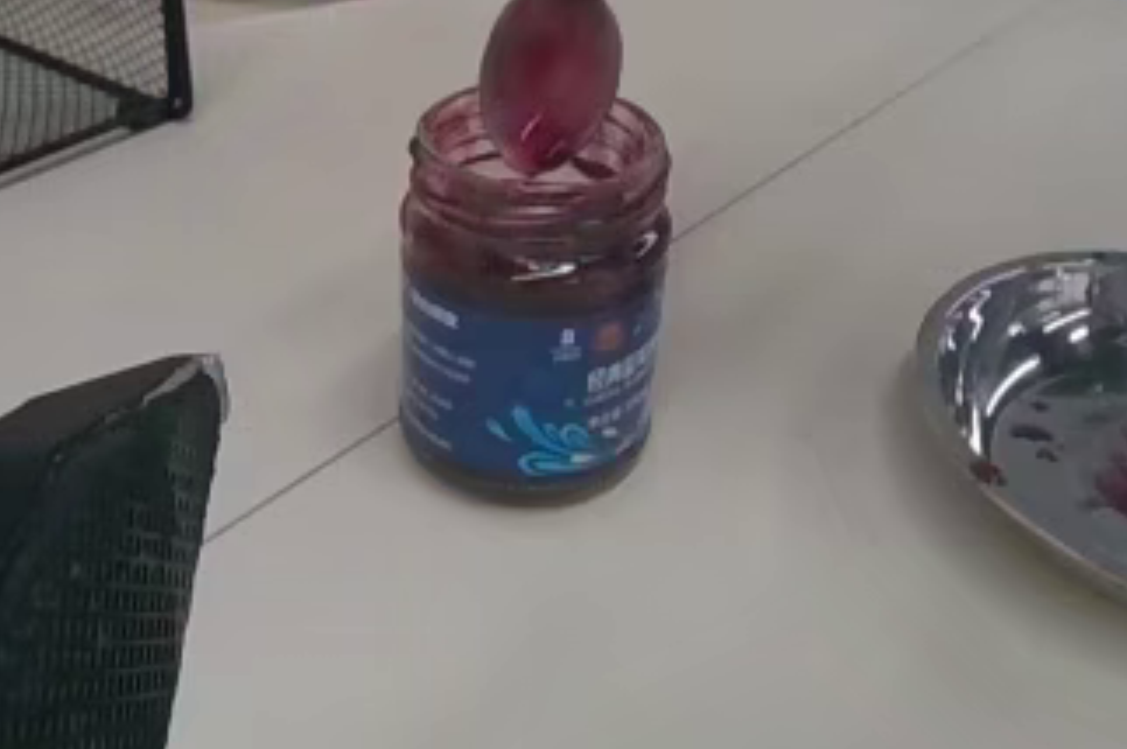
The vector from the jam to the spoon has a length of 0.056 meters.
The width across the jam works out to 0.053 meters.
Along the camera's viewing axis, the spoon is 0.268 meters out.
